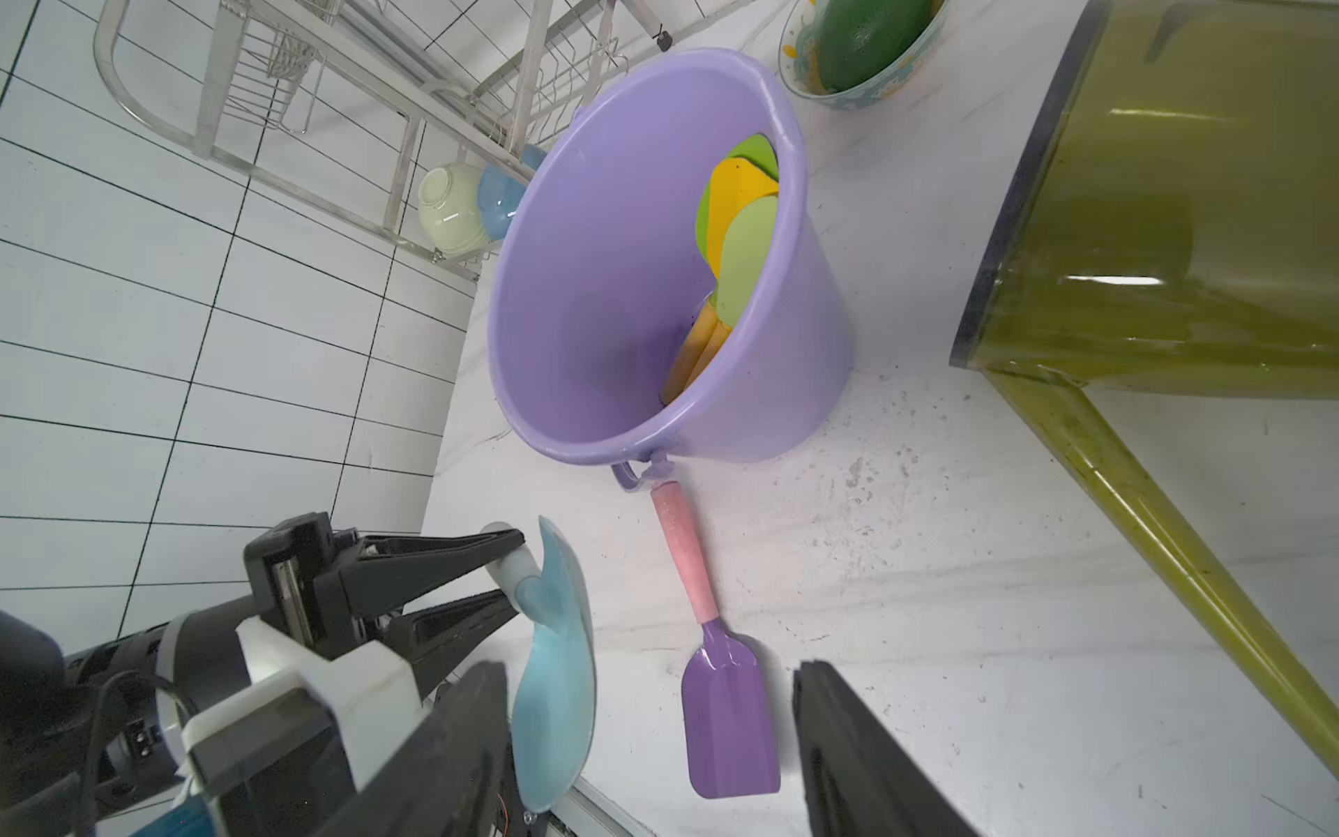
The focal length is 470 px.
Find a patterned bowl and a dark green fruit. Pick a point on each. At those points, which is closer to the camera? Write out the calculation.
Patterned bowl: pixel (797, 62), depth ~ 36.0 cm
Dark green fruit: pixel (867, 30), depth ~ 31.3 cm
Compare the depths: 31.3 < 36.0
Answer: dark green fruit
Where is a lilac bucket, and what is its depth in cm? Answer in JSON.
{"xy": [607, 280], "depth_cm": 35.9}
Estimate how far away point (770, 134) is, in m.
0.231
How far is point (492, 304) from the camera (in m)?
0.306
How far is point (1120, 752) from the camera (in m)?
0.221
